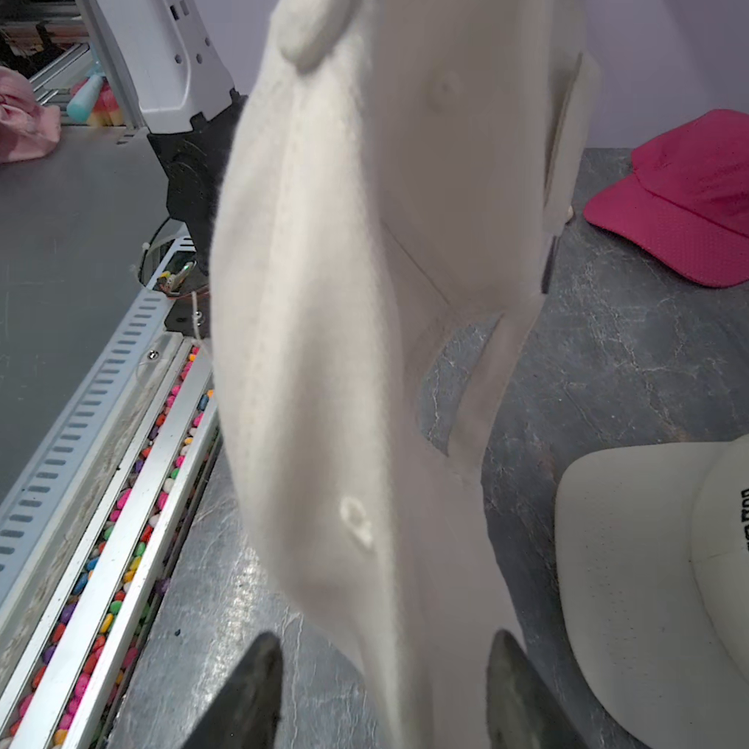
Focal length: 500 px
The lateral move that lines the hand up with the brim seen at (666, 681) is 16 cm to the right.
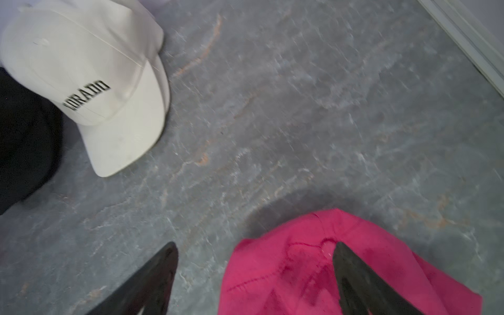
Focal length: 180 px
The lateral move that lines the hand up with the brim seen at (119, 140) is 20 cm to the left.
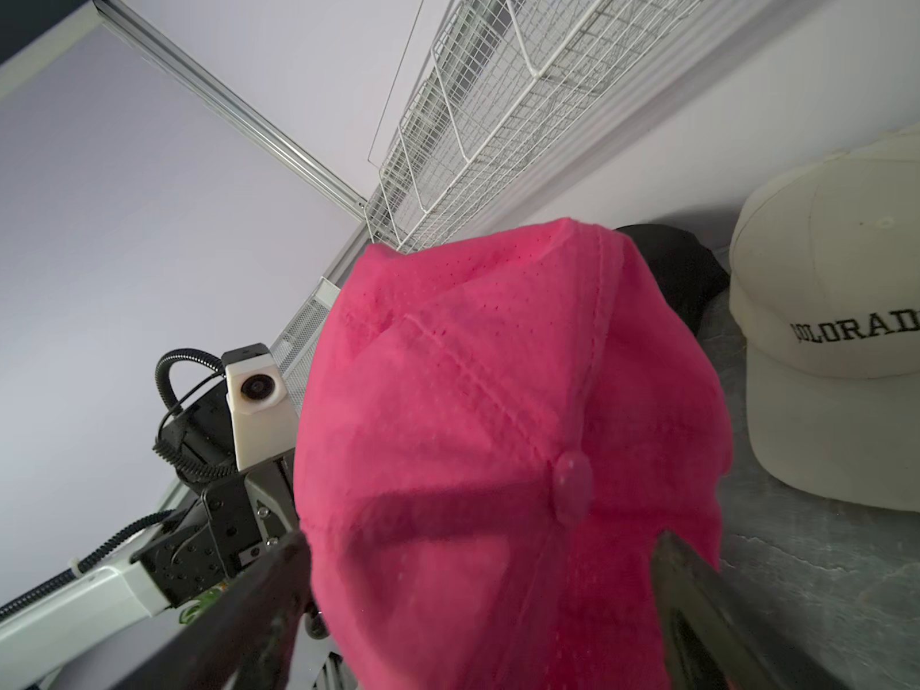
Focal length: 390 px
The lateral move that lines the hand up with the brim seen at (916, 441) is 26 cm to the right.
